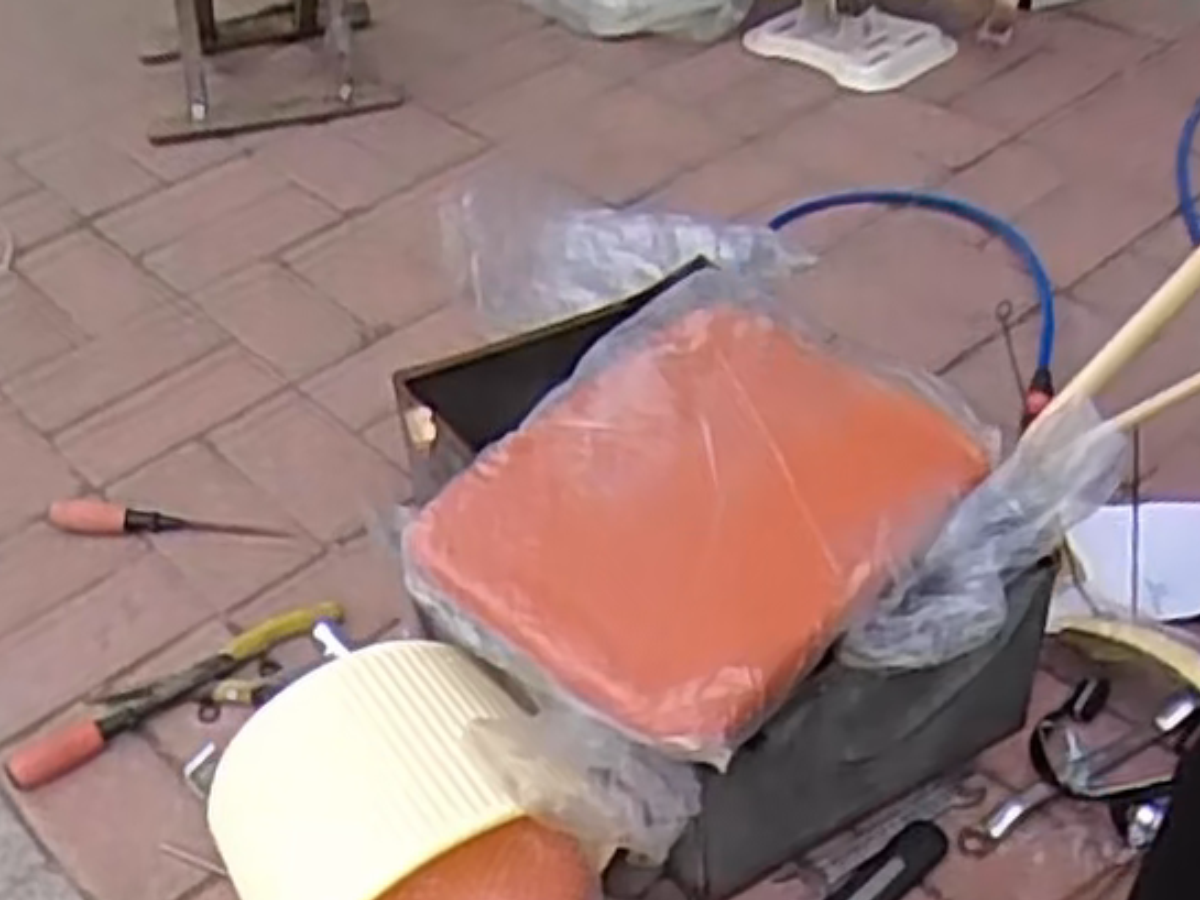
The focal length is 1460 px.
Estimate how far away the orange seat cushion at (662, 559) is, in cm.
90.1
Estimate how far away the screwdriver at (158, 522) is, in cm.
120.3
